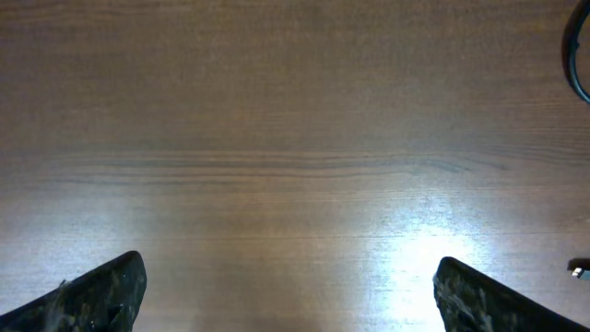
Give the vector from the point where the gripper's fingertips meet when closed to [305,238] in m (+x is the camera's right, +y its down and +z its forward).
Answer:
(0.015, 0.048, 0.244)

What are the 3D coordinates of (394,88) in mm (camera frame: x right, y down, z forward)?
(99, -74, 291)

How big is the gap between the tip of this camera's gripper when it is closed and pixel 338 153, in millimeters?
226

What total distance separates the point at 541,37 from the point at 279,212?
0.995ft

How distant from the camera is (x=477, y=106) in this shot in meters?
0.293

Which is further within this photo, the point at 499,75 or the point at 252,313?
the point at 252,313

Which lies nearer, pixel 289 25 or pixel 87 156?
pixel 289 25

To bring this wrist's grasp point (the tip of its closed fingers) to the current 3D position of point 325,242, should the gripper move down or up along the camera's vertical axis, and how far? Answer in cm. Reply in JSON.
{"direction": "down", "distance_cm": 5.3}

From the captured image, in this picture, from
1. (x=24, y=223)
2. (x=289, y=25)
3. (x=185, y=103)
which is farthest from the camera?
(x=24, y=223)

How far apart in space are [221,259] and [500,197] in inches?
12.44

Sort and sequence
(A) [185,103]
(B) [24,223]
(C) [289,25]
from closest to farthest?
(C) [289,25] → (A) [185,103] → (B) [24,223]

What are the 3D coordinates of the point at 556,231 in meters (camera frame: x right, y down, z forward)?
(0.290, 0.074, 0.326)

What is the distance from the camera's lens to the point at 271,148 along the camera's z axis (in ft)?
1.021

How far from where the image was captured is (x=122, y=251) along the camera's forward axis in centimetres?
35.1

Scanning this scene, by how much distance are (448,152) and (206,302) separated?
33.0 cm

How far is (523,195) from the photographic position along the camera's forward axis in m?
0.316

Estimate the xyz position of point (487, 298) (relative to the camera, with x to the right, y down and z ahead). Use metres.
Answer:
(0.048, 0.033, 0.072)

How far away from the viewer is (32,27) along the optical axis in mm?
287

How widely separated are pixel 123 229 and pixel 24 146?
136 mm

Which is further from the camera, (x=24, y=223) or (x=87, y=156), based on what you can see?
(x=24, y=223)

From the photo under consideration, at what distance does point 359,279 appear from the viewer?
35.1 cm

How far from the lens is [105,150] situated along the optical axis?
0.318 metres

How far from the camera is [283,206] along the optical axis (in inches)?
12.93

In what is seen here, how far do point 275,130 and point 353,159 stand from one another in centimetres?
8.6

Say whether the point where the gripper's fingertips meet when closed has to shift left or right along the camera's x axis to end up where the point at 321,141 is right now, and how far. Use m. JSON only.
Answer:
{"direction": "right", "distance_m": 0.029}

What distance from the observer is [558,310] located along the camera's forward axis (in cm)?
35.4

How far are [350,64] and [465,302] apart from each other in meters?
0.245
